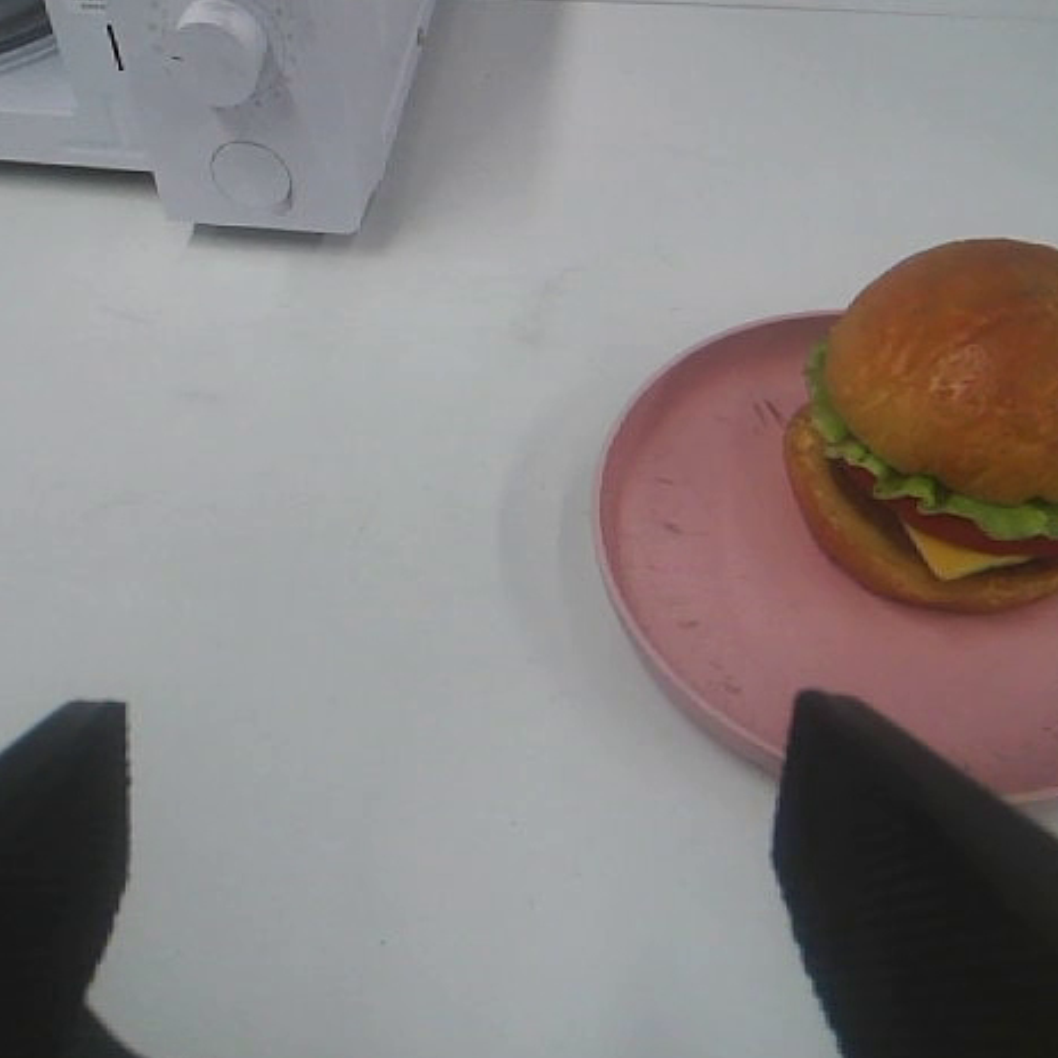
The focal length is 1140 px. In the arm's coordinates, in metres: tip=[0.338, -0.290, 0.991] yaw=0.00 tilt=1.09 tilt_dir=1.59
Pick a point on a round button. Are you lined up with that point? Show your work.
Round button: at (249, 172)
Going straight down, the gripper lands: below the picture
Error right in the picture ≈ -0.088 m
Error up in the picture ≈ 0.372 m
Picture right, in the arm's axes = (cos(yaw), sin(yaw)) = (cos(0.00), sin(0.00)) = (1.000, 0.000)
Picture up, in the arm's axes = (-sin(yaw), cos(yaw)) = (0.000, 1.000)
Move = error right × picture right + error up × picture up = -0.088 × (1.000, 0.000) + 0.372 × (0.000, 1.000) = (-0.088, 0.372) m
New position = tip + move = (0.338, -0.290) + (-0.088, 0.372) = (0.250, 0.082) m
Distance to move = √((-0.088)² + 0.372²) = 0.382 m
Lined up (within 0.02 m)? 0.382 ≥ 0.02, so no
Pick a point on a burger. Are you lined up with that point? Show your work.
Burger: at (979, 441)
Going straight down, the gripper lands: below the picture
Error right in the picture ≈ 0.157 m
Error up in the picture ≈ 0.180 m
Picture right, in the arm's axes = (cos(yaw), sin(yaw)) = (cos(0.00), sin(0.00)) = (1.000, 0.000)
Picture up, in the arm's axes = (-sin(yaw), cos(yaw)) = (0.000, 1.000)
Move = error right × picture right + error up × picture up = 0.157 × (1.000, 0.000) + 0.180 × (0.000, 1.000) = (0.157, 0.180) m
New position = tip + move = (0.338, -0.290) + (0.157, 0.180) = (0.495, -0.110) m
Distance to move = √(0.157² + 0.180²) = 0.239 m
Lined up (within 0.02 m)? 0.239 ≥ 0.02, so no
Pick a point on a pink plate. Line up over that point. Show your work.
Pink plate: at (1050, 696)
Going straight down, the gripper lands: below the picture
Error right in the picture ≈ 0.195 m
Error up in the picture ≈ 0.141 m
Picture right, in the arm's axes = (cos(yaw), sin(yaw)) = (cos(0.00), sin(0.00)) = (1.000, 0.000)
Picture up, in the arm's axes = (-sin(yaw), cos(yaw)) = (0.000, 1.000)
Move = error right × picture right + error up × picture up = 0.195 × (1.000, 0.000) + 0.141 × (0.000, 1.000) = (0.195, 0.141) m
New position = tip + move = (0.338, -0.290) + (0.195, 0.141) = (0.533, -0.149) m
Distance to move = √(0.195² + 0.141²) = 0.241 m
Lined up to begin with (within 0.02 m)? 0.241 ≥ 0.02, so no
